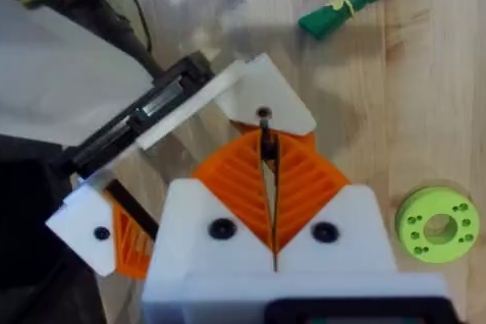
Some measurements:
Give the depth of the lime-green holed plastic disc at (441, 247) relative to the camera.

0.417 m

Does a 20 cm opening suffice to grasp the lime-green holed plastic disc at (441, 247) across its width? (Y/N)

Y

